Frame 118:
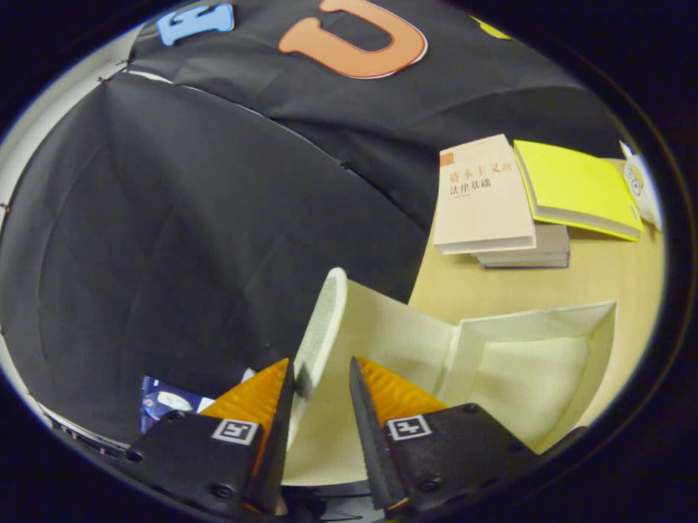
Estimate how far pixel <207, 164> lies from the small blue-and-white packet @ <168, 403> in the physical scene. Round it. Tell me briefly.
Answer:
~91 centimeters
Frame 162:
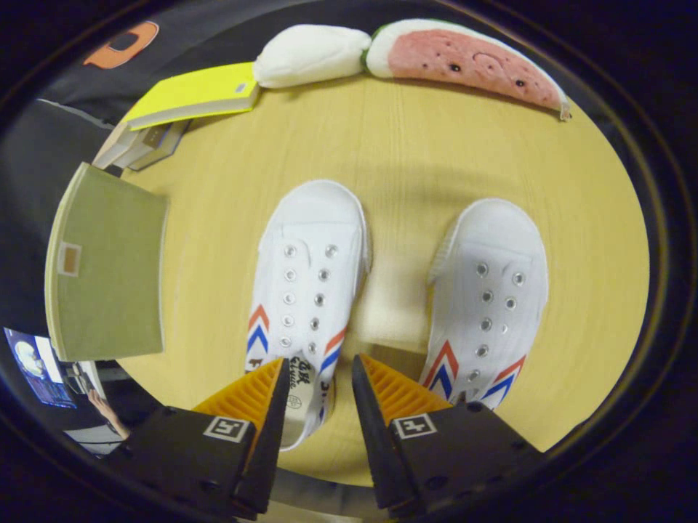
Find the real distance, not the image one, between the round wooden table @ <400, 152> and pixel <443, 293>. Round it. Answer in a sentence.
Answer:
I get 15 centimeters.
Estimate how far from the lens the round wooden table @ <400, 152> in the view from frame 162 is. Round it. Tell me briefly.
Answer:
Roughly 20 centimeters.
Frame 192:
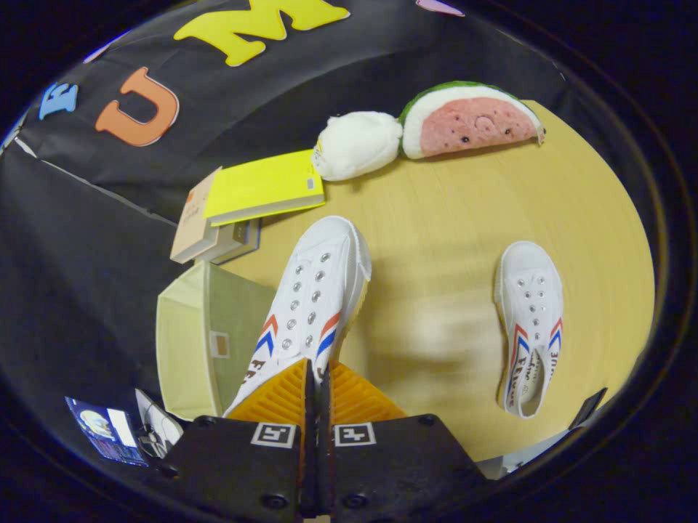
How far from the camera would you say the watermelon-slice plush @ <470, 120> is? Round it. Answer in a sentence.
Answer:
Its depth is about 27 centimeters.
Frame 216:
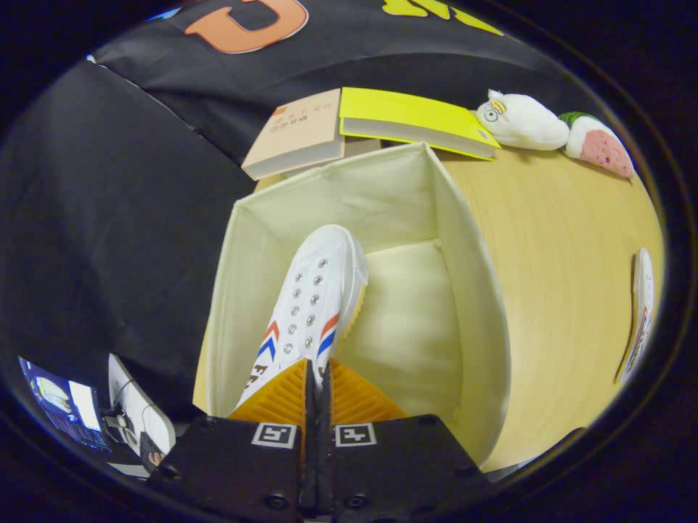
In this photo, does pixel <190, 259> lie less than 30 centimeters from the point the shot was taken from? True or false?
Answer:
false
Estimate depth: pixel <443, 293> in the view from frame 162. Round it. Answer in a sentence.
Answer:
It's 15 centimeters away.
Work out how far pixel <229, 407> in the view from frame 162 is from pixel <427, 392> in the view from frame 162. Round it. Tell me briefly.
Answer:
Close to 9 centimeters.
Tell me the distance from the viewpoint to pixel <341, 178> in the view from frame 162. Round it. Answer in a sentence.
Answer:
I'd estimate 21 centimeters.
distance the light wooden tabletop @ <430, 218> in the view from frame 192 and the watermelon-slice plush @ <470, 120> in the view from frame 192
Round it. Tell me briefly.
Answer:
Roughly 21 centimeters.
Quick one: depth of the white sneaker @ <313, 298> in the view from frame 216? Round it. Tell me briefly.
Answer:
15 centimeters or so.
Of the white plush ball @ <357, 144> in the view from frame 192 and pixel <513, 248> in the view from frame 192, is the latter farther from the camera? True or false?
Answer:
false
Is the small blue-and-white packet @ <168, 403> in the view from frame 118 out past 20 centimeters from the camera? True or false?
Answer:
true
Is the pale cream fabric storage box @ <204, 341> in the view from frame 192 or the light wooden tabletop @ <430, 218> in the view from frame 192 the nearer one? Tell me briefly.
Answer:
Going with the pale cream fabric storage box.
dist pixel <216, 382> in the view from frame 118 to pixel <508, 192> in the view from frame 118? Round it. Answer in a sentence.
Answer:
I'd say 105 centimeters.
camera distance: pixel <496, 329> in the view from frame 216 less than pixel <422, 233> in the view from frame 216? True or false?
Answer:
true
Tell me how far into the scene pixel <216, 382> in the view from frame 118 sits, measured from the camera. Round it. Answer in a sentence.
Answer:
It's roughly 65 centimeters from the lens.
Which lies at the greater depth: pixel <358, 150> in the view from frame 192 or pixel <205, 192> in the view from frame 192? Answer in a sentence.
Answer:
Pixel <205, 192> in the view from frame 192 is the farther one.
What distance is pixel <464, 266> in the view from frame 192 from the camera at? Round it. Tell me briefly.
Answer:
Depth: 30 centimeters.
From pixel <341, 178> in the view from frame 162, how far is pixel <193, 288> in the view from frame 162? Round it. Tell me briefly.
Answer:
Roughly 22 centimeters.
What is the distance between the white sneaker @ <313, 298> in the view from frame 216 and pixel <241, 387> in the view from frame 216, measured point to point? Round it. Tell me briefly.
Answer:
Roughly 10 centimeters.
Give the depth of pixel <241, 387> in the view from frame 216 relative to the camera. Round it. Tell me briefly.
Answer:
About 14 centimeters from the camera.
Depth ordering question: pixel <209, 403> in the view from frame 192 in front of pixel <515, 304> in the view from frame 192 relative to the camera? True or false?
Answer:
false
